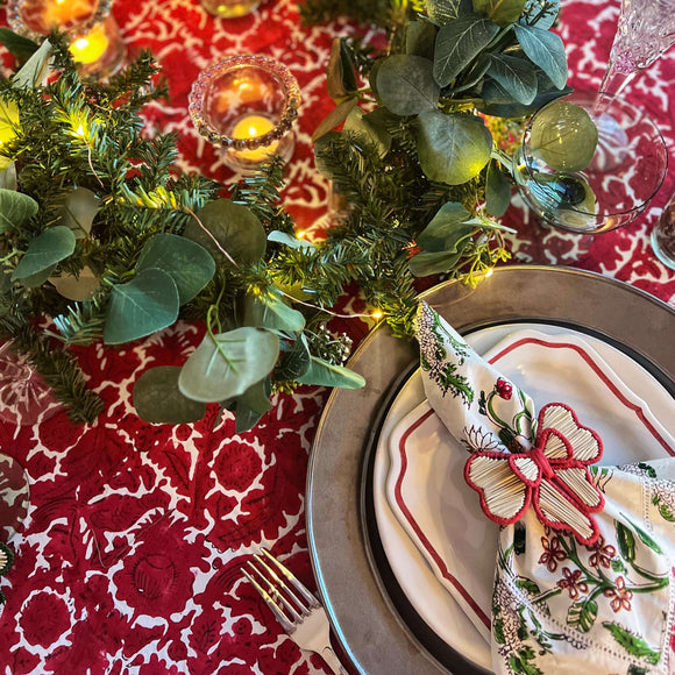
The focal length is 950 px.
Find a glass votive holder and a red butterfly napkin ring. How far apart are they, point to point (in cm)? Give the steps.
Glass votive holder: pixel (247, 109), depth ≈ 77.0 cm
Red butterfly napkin ring: pixel (544, 477), depth ≈ 59.5 cm
Gap in the image plane ≈ 33.8 cm
Depth gap = 77.0 - 59.5 = 17.5 cm
Straight-line distance = √(gap in the image plane² + depth gap²) = √(33.8² + 17.5²) = 38.1 cm
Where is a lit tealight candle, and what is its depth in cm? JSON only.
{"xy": [254, 133], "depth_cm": 75.8}
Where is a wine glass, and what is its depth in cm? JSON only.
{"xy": [597, 172], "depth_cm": 74.0}
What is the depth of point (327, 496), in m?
0.637
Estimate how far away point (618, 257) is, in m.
0.731
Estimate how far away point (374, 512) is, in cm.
63.4
